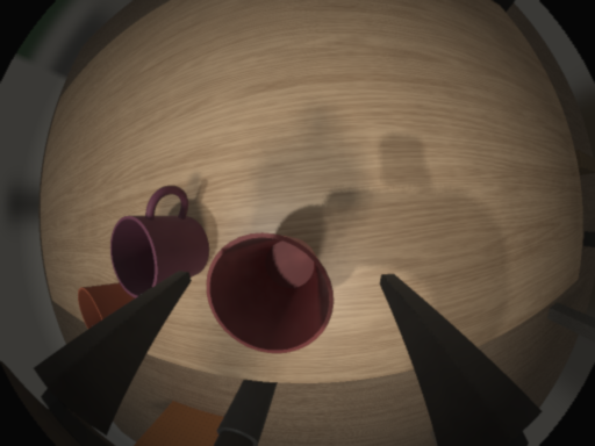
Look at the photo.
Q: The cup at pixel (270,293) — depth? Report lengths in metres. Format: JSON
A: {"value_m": 0.202}
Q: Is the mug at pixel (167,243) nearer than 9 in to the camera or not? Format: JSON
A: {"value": true}
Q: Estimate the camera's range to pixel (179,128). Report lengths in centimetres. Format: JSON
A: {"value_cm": 24.1}
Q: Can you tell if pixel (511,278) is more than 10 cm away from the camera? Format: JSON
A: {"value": true}
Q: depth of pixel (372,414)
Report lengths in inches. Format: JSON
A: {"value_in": 35.2}
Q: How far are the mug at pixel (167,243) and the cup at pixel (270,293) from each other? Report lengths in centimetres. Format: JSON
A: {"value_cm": 11.4}
